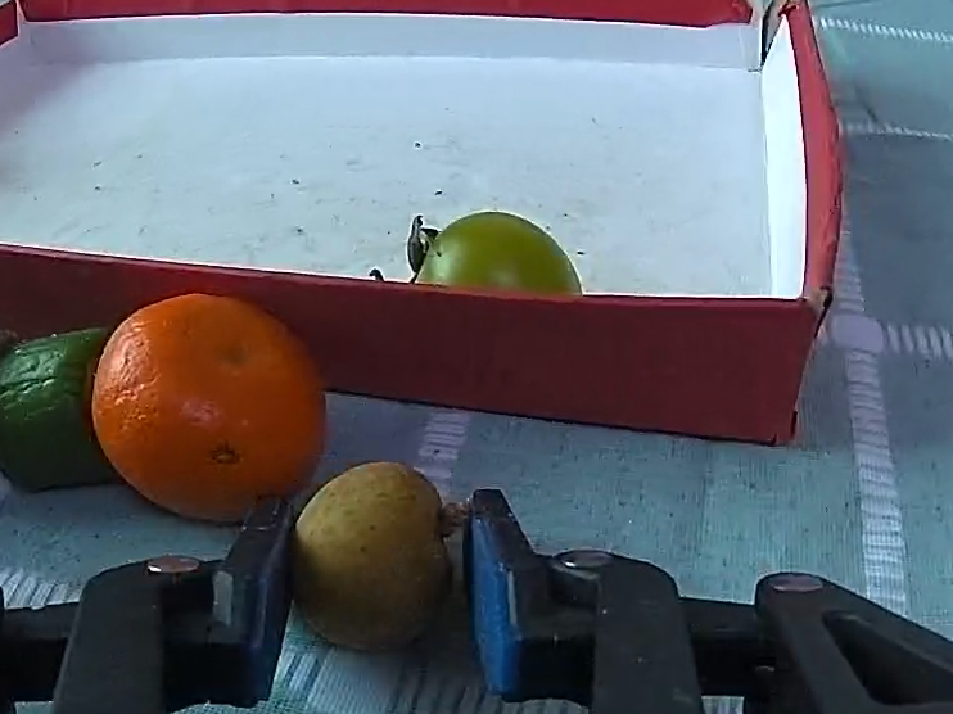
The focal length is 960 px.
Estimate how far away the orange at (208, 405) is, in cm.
18.3
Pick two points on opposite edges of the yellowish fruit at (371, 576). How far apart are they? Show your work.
Physical size ≈ 2.7 cm
Edges: (371, 464), (371, 650)
Size in the image = 650 - 464 = 186 px
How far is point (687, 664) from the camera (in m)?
0.074
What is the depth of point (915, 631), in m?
0.076
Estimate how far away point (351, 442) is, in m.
0.199
